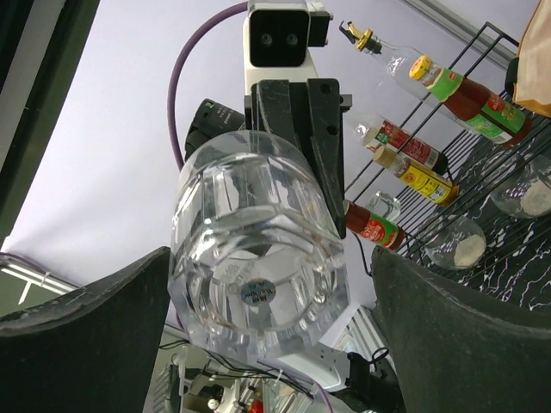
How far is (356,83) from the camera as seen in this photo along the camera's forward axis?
0.813 meters

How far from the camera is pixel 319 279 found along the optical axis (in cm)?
11.9

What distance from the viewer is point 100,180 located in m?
0.852

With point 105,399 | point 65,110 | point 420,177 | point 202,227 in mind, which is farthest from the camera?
point 65,110

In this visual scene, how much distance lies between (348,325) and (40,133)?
2.261m

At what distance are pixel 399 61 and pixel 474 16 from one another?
38.1cm

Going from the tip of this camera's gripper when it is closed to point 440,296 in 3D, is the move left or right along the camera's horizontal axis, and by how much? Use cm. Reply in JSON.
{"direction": "right", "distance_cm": 4.4}

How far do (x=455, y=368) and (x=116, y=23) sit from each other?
2.984 feet

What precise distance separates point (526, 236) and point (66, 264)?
1.061 metres

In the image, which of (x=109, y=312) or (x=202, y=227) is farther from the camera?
(x=202, y=227)

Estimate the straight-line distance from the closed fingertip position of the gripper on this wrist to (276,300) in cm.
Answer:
3.0

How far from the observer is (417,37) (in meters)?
0.791

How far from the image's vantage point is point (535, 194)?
1.738ft

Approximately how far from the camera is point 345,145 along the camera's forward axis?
2.783ft

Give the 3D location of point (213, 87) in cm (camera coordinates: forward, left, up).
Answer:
(79.5, 15.6, 29.1)

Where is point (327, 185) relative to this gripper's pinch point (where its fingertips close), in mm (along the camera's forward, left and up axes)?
(40, -29, 33)

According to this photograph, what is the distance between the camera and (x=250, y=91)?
0.246m

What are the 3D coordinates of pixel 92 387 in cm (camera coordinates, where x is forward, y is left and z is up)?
(7.8, 4.4, -4.1)

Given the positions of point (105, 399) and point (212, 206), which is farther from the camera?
point (212, 206)

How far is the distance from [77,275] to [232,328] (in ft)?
3.160

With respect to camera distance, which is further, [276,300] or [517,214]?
[517,214]

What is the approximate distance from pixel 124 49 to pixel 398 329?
86.7 cm

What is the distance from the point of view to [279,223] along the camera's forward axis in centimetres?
11.1

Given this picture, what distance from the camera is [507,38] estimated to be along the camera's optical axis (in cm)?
51.1

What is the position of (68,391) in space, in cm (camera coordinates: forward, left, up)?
(7.0, 4.4, -3.8)

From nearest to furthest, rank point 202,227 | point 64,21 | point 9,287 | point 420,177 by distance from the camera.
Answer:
point 202,227 < point 420,177 < point 9,287 < point 64,21

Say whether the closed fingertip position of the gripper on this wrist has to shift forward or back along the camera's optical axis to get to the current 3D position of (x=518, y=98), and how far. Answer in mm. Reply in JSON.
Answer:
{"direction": "forward", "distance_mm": 218}
